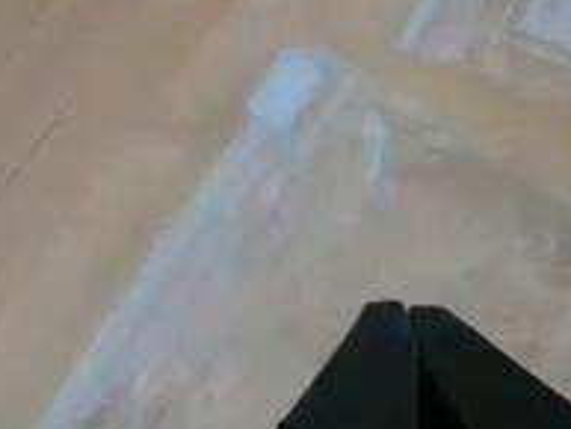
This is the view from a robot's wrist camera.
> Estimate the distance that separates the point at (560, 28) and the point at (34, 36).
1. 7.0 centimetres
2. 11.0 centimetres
2.
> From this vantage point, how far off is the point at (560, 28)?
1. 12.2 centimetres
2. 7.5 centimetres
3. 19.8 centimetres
3.
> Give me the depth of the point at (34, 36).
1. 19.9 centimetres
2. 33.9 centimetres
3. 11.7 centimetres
1.
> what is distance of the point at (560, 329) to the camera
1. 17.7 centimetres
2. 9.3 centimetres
1.
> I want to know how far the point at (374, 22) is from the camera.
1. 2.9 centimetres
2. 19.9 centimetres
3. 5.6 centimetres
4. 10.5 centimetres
2.
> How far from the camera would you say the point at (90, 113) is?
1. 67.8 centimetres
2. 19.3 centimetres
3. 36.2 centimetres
2.
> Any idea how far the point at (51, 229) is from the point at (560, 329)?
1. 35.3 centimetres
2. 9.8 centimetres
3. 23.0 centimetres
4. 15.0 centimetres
2.
